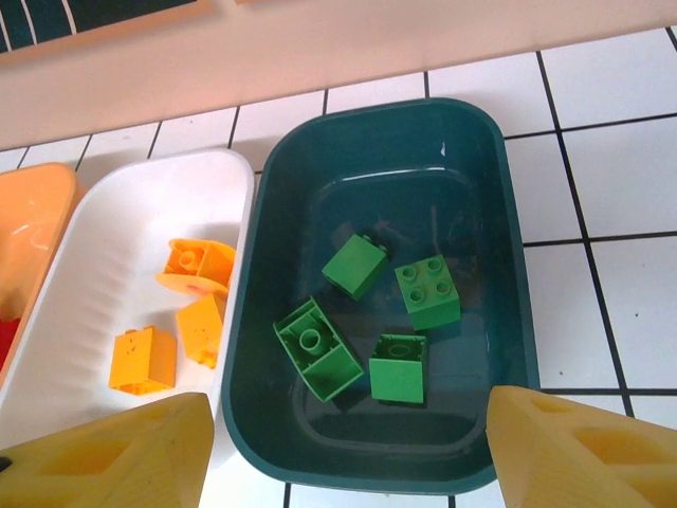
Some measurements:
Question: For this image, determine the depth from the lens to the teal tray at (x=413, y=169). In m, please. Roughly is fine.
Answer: 0.34

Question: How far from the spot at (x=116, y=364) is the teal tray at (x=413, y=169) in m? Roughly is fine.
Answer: 0.27

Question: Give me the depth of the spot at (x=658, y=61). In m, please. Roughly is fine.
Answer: 0.33

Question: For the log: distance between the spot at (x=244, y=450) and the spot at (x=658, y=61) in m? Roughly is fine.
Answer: 0.42

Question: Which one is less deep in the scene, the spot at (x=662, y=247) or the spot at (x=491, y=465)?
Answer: spot at (x=491, y=465)

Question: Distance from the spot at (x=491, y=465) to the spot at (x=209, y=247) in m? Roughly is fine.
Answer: 0.23

